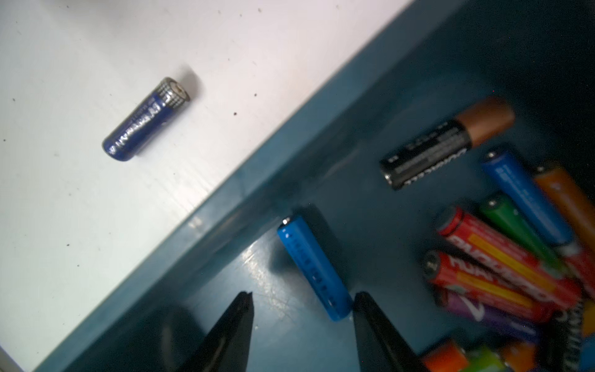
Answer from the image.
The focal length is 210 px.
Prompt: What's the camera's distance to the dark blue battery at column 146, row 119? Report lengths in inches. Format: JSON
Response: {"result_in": 3.9}

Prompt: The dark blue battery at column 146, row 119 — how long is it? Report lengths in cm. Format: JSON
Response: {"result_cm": 4.8}

